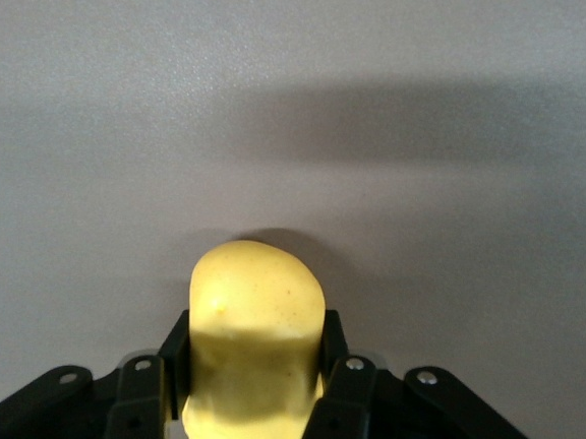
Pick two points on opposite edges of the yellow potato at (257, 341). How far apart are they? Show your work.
True size ≈ 4.1 cm
Edges: (190, 338), (318, 344)
Size in pixels = √((318 - 190)² + (344 - 338)²) = 128 px
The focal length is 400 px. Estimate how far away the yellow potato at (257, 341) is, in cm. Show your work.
Distance = focal length · true size / size in pixels = 400 · 4.1 / 128 = 12.8 cm
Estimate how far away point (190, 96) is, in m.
0.15
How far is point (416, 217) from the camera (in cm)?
15.3
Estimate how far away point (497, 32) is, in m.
0.14
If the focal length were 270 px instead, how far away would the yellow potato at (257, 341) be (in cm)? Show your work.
Distance = focal length · true size / size in pixels = 270 · 4.1 / 128 = 8.6 cm
